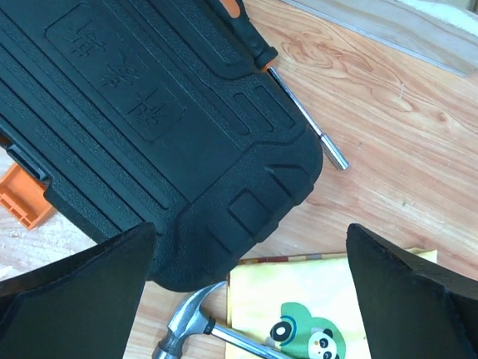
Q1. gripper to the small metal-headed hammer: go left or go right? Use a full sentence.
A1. The small metal-headed hammer is positioned to the gripper's left.

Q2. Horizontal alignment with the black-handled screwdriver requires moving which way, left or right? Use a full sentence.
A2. The lateral correction needed for the black-handled screwdriver is to the left.

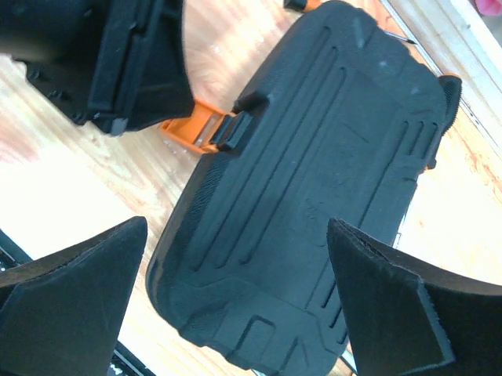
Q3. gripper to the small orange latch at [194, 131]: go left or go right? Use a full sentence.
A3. The small orange latch at [194, 131] is positioned to the gripper's left.

